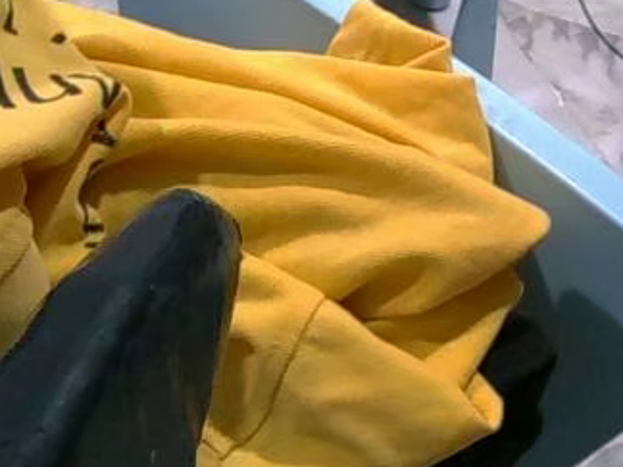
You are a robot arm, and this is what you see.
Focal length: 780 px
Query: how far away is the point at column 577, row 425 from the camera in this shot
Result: That's 0.354 m.
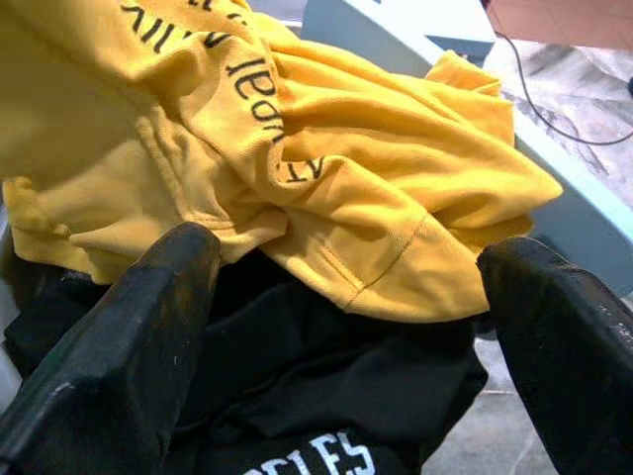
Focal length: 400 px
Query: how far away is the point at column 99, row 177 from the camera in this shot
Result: That's 0.212 m.
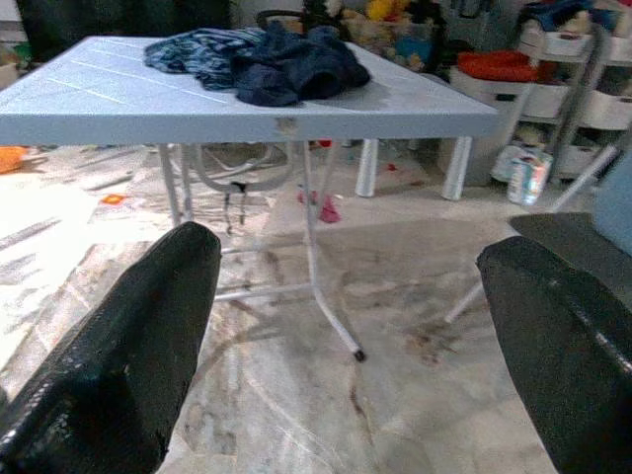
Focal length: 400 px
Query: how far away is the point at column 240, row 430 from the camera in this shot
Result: That's 0.905 m.
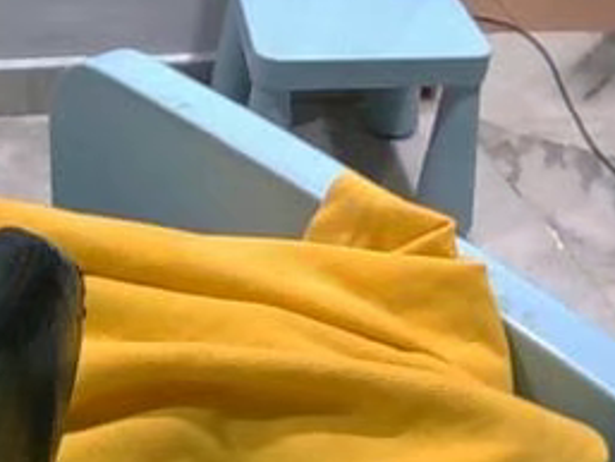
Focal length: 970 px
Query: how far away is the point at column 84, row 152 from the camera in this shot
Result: That's 0.452 m.
